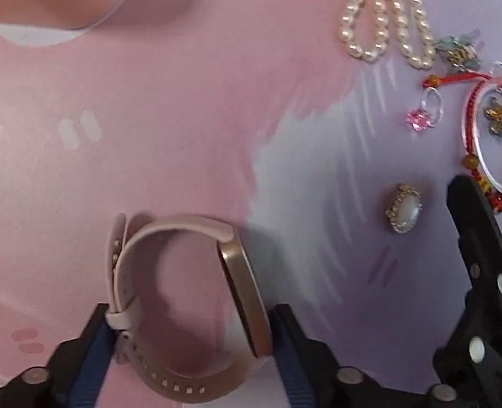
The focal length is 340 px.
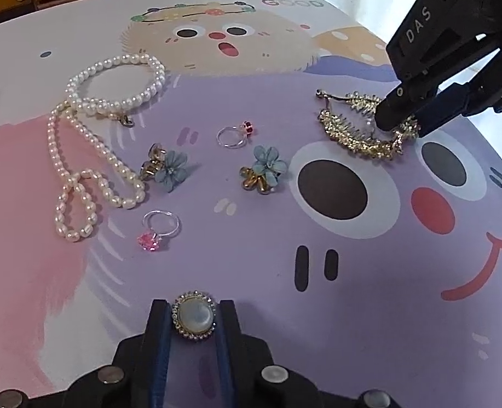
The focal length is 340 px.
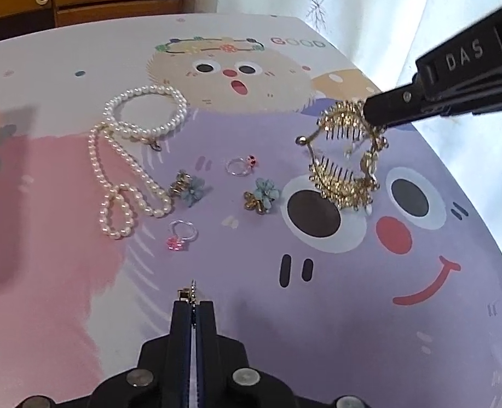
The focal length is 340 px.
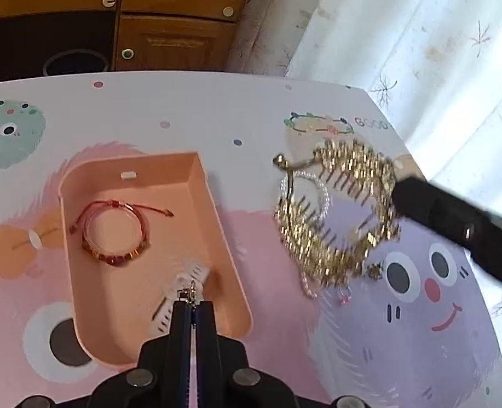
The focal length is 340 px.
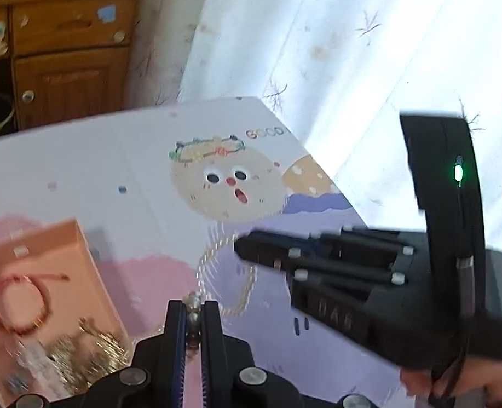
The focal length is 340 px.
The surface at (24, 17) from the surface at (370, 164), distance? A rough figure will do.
83 cm.
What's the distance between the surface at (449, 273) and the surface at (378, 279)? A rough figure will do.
4 cm.
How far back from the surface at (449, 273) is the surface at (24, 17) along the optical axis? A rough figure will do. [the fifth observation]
46 cm.
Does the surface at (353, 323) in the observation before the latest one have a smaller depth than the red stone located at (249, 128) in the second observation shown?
No.
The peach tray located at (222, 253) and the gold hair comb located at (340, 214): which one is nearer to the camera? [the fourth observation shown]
The peach tray.
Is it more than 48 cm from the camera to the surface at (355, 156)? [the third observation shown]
No.
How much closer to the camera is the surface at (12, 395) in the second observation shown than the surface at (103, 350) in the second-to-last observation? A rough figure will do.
17 cm.
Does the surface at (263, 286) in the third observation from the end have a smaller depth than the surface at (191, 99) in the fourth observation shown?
Yes.
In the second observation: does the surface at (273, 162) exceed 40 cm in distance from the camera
No.
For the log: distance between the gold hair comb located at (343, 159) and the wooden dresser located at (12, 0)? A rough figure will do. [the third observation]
89 cm.
